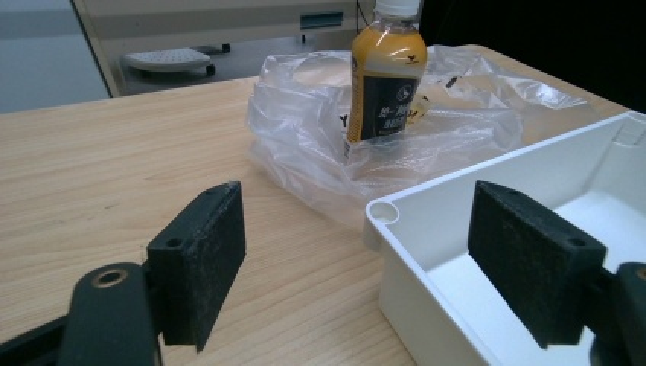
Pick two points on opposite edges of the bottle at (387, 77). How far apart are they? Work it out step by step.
Physical span ≈ 5.1 cm
Edges: (352, 75), (419, 80)
Span in the image = √((419 − 352)² + (80 − 75)²) = 67 px
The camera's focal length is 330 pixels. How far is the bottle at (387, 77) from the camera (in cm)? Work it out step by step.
Depth = focal length × physical span / span in the image = 330 × 5.1 / 67 = 25.1 cm
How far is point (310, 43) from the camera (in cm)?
221.2
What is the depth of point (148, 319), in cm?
5.2
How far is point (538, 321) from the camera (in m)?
0.074
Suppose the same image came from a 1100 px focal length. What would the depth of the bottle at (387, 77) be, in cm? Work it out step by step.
Depth = focal length × physical span / span in the image = 1100 × 5.1 / 67 = 83.7 cm
